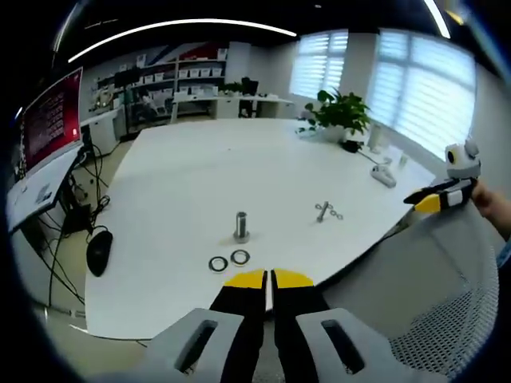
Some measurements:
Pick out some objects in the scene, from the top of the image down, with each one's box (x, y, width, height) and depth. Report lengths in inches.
1. black office chair: [239, 77, 20, 41], 136.2 in
2. green potted plant: [219, 81, 24, 15], 119.1 in
3. green potted plant: [305, 89, 65, 54], 34.5 in
4. white desk: [171, 96, 124, 27], 107.7 in
5. white desk: [85, 119, 349, 220], 15.7 in
6. metal bolt: [233, 211, 17, 32], 13.0 in

